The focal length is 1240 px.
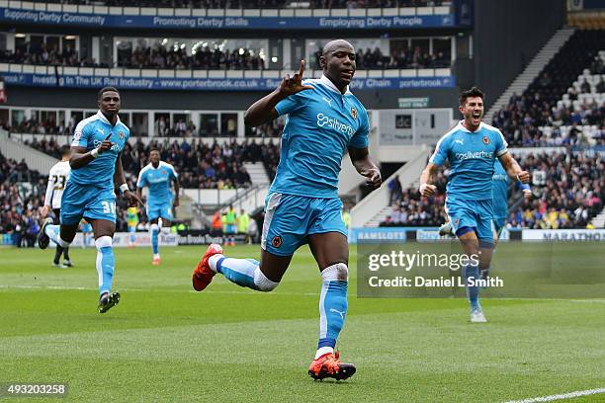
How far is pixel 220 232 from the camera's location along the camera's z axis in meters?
53.1

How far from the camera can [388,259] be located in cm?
1814

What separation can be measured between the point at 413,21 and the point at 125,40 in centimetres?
1742

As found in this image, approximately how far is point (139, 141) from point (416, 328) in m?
54.5

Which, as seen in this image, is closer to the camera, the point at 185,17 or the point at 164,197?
the point at 164,197

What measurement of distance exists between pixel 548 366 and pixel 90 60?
64934mm

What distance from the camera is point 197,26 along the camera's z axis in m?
73.1

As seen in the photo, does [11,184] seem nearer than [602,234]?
No

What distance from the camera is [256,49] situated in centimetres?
7544

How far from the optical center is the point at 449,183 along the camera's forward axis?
52.0 feet

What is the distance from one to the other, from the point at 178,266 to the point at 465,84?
145 feet

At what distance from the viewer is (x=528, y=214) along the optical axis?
49906mm

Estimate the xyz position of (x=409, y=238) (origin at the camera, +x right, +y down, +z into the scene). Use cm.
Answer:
(416, 144, 4800)

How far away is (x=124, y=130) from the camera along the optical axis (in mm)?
15875

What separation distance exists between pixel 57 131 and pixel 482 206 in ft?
181

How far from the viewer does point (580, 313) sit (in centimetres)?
1609

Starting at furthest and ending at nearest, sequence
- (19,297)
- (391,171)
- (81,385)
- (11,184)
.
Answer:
(391,171)
(11,184)
(19,297)
(81,385)

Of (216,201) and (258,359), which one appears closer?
(258,359)

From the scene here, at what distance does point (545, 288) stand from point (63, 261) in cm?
1359

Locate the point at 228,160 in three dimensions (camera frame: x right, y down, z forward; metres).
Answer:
(-4.05, -2.25, 68.06)

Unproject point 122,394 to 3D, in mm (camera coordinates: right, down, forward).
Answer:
(-1202, 1287, 8250)

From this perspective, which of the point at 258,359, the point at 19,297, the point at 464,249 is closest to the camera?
the point at 258,359

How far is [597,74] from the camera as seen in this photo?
6669 cm
